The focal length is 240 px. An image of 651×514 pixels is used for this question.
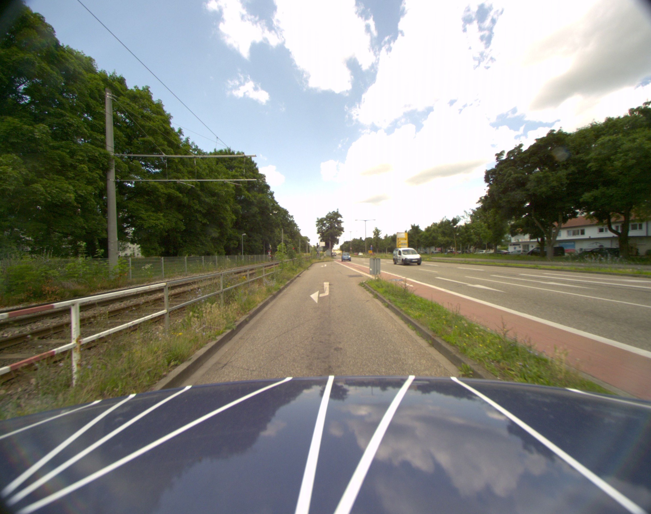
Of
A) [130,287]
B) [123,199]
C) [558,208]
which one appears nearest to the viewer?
[130,287]

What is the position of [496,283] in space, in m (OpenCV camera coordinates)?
(7.55, 1.16, 10.27)

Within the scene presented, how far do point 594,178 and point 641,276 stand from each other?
1737cm

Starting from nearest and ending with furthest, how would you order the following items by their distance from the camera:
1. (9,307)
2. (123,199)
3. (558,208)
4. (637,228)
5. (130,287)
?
(9,307), (130,287), (123,199), (558,208), (637,228)

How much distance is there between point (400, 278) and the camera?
13.0 meters

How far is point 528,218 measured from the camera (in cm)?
2863

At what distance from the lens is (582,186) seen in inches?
859

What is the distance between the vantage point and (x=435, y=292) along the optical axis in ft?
28.9

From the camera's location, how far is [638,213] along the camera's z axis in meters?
33.8

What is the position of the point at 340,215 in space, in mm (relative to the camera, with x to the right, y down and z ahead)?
(3992, -10891, 62322)

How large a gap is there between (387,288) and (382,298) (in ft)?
2.93

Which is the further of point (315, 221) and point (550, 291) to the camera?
point (315, 221)

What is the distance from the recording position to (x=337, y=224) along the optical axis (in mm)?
62617

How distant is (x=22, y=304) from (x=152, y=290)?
156 inches

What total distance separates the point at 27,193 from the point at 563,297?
68.3 ft

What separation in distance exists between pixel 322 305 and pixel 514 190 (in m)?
28.9

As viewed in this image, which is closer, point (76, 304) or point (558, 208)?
point (76, 304)

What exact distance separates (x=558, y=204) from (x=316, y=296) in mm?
28295

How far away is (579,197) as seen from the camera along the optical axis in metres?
21.7

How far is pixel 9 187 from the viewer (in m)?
9.69

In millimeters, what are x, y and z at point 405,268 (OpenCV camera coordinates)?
(6875, 986, 20061)

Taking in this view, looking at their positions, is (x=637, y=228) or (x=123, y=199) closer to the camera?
(x=123, y=199)

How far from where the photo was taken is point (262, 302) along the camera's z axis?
7486 millimetres
